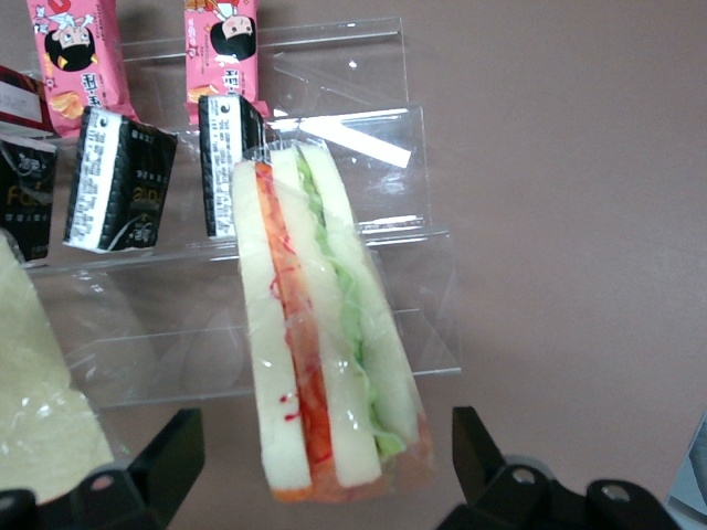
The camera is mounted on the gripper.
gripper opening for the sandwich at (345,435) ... 4.9 cm
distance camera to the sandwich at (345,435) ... 12.1 cm
